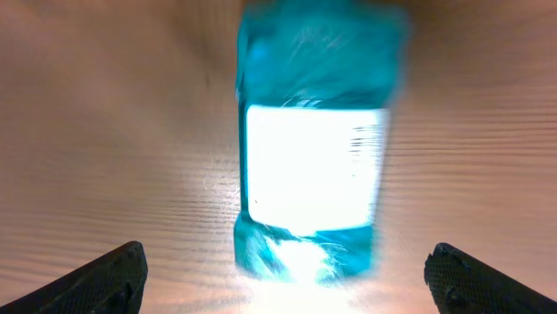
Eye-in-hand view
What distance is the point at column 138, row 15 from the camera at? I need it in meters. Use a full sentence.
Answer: The estimated depth of the point at column 138, row 15 from the camera is 0.156 m.
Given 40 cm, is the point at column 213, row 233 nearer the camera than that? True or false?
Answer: True
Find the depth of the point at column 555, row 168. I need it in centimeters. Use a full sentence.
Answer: The point at column 555, row 168 is at a depth of 16.3 cm.
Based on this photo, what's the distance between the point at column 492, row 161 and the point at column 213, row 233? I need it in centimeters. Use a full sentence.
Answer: Going straight from the point at column 492, row 161 to the point at column 213, row 233 covers 17.7 cm.
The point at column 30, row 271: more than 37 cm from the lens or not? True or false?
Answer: False
